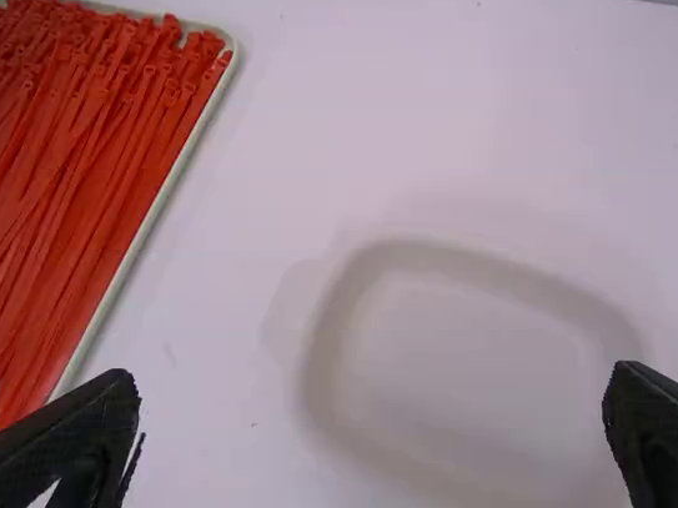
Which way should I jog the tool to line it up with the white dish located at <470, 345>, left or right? right
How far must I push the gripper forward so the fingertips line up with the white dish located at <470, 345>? 0.167 m
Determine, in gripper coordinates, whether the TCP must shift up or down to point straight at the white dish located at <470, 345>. down
